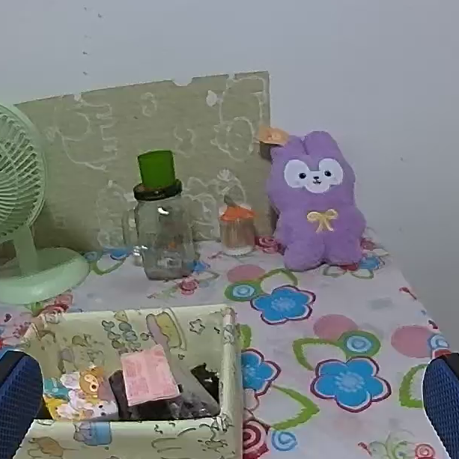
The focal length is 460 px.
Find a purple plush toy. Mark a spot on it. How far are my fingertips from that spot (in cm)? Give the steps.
Where the fingertips would meet: at (235, 352), depth ≈ 12.9 cm
Purple plush toy: at (311, 183), depth ≈ 68.5 cm
Ahead = object depth - fingertip depth = 68.5 - 12.9 = 55.6 cm
Right of the fingertips ≈ 11.9 cm
Down from the fingertips ≈ -10.0 cm
Total distance = √(ahead² + right² + down²) = √(55.6² + 11.9² + (-10.0)²) = 57.7 cm
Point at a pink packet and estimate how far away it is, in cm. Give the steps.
Position in the image: (150, 379)
Opposite edges: (123, 380), (171, 369)
Apparent span = √((171 - 123)² + (380 - 369)²) = 49 px
Real span ≈ 3.9 cm
Depth = focal length · real span / apparent span = 460 · 3.9 / 49 = 36.6 cm
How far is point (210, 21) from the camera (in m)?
0.69
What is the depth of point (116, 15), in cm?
68.4
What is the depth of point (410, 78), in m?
0.72
